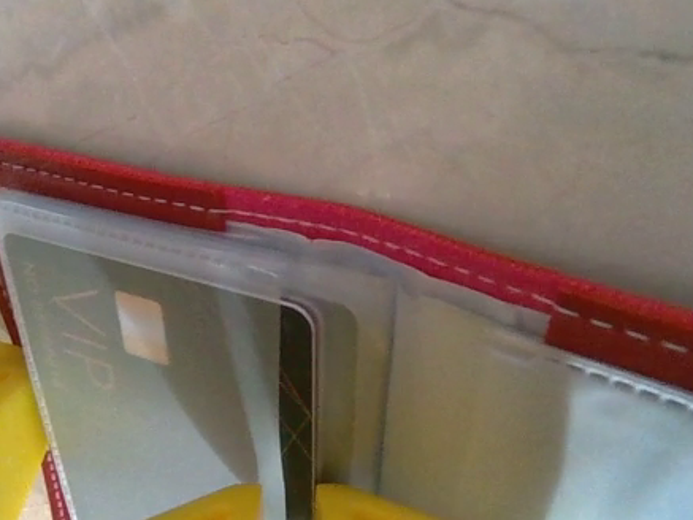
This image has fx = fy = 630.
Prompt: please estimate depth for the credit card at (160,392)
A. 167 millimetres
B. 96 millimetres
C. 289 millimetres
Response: B.

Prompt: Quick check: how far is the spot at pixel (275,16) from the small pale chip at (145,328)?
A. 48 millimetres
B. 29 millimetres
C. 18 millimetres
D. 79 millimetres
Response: A.

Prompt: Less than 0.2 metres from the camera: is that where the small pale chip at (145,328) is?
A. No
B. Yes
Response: B.

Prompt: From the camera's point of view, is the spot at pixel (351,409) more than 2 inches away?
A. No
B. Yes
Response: B.

